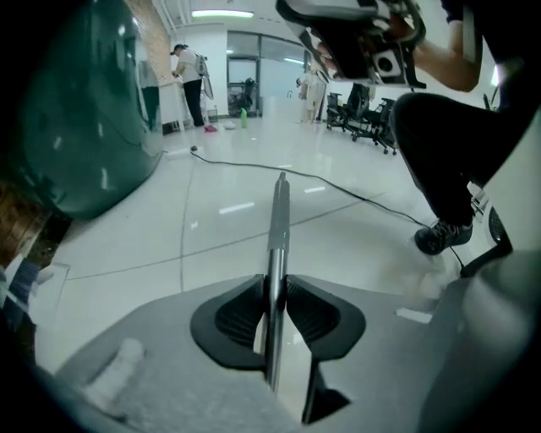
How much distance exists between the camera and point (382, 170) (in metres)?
0.675

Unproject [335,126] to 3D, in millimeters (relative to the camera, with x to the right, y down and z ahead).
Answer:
(1143, -1609, 1939)

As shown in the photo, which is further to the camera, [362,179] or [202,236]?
[362,179]

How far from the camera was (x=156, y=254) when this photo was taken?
0.214m

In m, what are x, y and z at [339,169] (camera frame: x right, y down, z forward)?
(0.327, -0.219, 0.569)

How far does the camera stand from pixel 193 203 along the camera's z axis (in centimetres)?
33.6

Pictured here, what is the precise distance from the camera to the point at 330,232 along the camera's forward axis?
0.290 meters

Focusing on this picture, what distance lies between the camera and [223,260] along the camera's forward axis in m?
0.225

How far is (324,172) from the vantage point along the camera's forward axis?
1.726 feet

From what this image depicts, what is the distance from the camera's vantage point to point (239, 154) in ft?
2.078

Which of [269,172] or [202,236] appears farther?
[269,172]

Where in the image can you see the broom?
(279, 216)

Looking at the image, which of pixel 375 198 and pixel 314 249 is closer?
pixel 314 249

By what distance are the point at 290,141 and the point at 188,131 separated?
1506 mm

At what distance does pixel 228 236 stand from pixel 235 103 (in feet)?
13.223

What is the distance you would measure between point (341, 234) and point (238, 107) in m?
4.084

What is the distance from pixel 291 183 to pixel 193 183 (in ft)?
1.150

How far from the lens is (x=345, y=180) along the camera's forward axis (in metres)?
0.487
